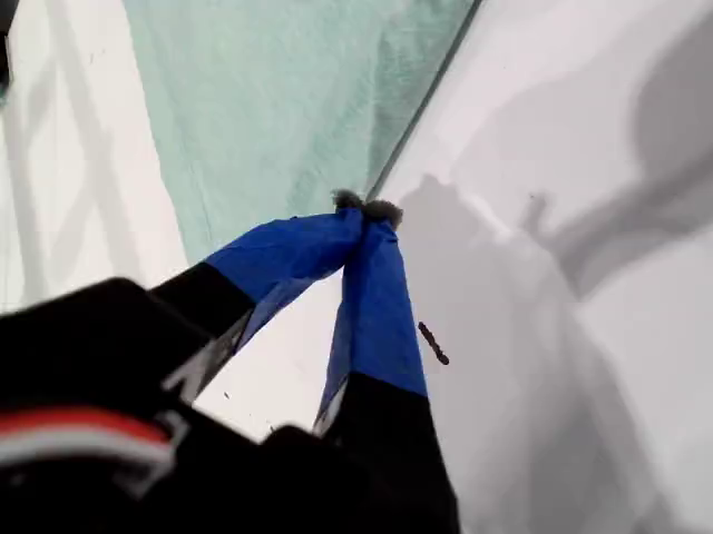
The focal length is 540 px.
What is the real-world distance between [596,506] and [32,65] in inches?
20.35

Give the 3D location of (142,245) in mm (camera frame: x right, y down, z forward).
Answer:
(-131, -13, 341)

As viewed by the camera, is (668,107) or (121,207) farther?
(121,207)

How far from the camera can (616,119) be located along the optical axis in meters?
0.133

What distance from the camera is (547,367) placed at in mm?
151

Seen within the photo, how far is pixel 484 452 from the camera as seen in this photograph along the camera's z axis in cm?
16.7

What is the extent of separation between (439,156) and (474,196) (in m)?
0.018

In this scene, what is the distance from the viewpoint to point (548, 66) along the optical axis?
0.144 metres

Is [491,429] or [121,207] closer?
[491,429]

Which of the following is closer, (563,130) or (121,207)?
(563,130)

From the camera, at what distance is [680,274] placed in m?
0.127

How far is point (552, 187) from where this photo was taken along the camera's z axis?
0.479 ft

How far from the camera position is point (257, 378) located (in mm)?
251

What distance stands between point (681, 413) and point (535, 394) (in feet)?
0.119

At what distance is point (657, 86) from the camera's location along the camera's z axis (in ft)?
0.414

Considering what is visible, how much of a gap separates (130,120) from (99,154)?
0.166 feet

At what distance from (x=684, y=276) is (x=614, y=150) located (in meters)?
0.034

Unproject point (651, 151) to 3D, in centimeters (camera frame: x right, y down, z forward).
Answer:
(6.9, -2.7, 12.8)

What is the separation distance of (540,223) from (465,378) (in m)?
0.053

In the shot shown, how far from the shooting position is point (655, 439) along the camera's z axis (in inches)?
5.25

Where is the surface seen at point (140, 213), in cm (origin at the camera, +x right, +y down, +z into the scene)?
(-13.1, -3.3, 34.0)
